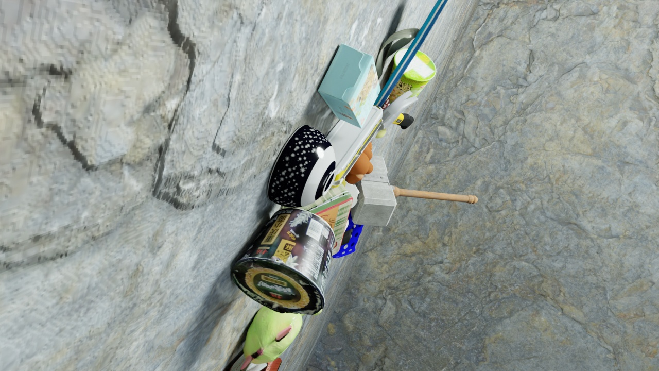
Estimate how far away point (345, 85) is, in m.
0.688
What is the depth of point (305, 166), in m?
0.636
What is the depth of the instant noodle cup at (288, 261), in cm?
68.7
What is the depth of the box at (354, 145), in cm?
81.9
